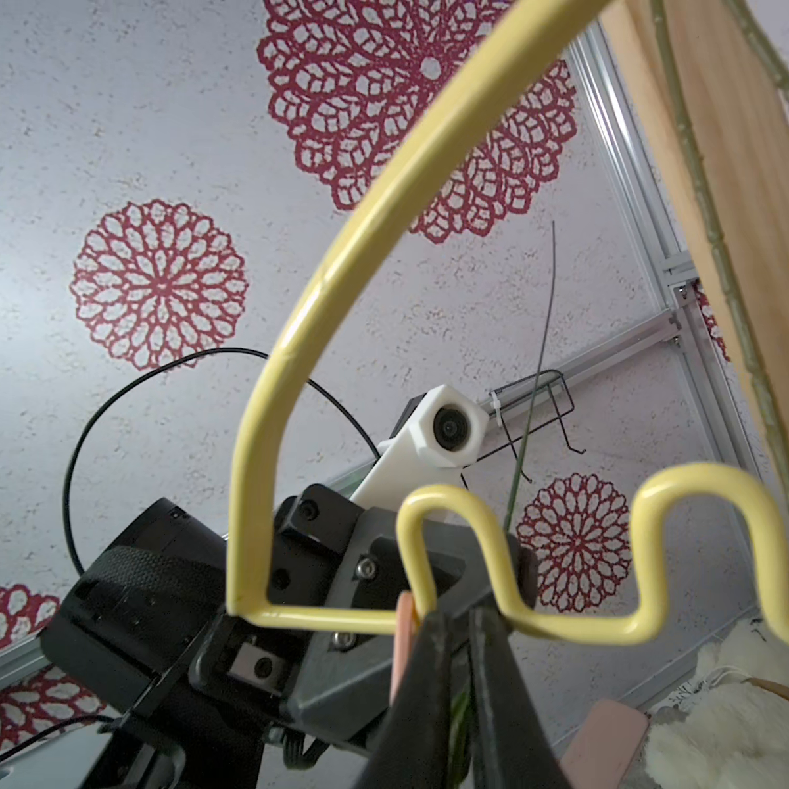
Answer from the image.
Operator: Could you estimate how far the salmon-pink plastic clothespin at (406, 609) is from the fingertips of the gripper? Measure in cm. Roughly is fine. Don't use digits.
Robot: Two centimetres
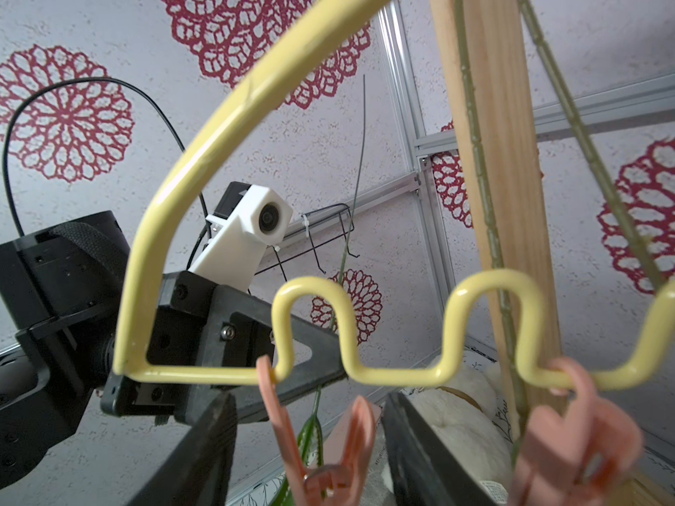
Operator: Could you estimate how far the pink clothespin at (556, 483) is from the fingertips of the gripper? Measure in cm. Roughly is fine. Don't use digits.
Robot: Eight centimetres
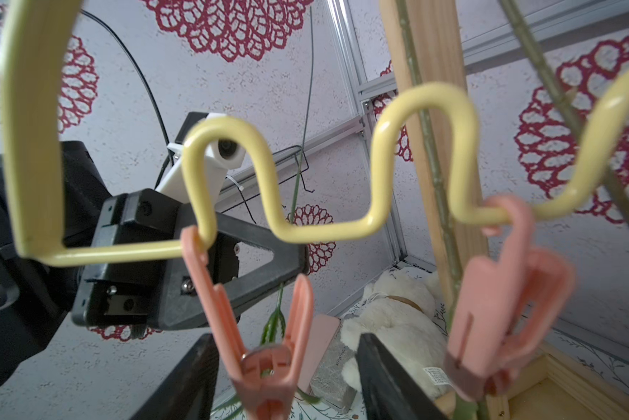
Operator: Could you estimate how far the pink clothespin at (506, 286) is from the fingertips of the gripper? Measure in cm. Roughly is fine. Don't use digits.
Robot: Seven centimetres
